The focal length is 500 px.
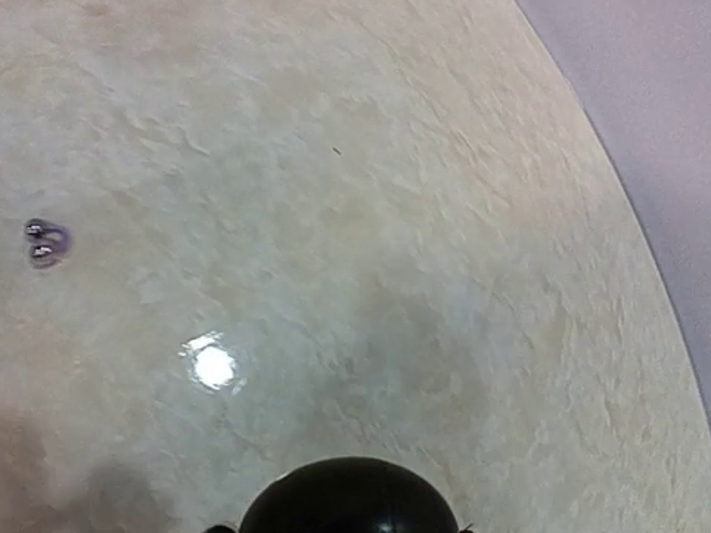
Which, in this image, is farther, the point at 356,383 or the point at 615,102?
the point at 615,102

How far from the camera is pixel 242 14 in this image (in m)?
0.359

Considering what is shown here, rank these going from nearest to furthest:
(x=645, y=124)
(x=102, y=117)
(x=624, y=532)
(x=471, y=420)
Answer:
(x=102, y=117)
(x=471, y=420)
(x=624, y=532)
(x=645, y=124)

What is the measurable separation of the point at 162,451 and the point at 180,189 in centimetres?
15.9

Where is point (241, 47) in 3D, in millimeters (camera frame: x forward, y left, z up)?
(350, 85, 166)

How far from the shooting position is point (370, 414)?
31.8cm

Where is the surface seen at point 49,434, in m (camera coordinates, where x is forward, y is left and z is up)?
(0.230, 0.168, -0.090)

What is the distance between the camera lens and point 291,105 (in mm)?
354

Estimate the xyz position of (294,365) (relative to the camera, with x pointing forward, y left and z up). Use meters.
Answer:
(0.304, 0.038, -0.061)

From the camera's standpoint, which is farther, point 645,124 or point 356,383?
point 645,124

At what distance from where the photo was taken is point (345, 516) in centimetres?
7.2

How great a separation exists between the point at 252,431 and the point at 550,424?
0.250 meters

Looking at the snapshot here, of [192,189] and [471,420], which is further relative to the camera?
[471,420]

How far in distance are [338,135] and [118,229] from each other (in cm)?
17.2

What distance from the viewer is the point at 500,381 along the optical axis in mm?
371

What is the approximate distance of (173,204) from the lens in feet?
0.976

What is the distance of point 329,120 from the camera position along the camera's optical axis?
365mm

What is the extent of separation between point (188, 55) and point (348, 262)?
0.190m

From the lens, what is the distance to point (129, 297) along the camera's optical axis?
27.1cm

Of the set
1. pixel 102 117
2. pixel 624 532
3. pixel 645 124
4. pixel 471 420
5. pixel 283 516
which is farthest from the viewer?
pixel 645 124

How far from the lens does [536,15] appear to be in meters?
0.543

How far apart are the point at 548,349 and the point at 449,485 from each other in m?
0.149

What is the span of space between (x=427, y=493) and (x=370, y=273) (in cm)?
26.8
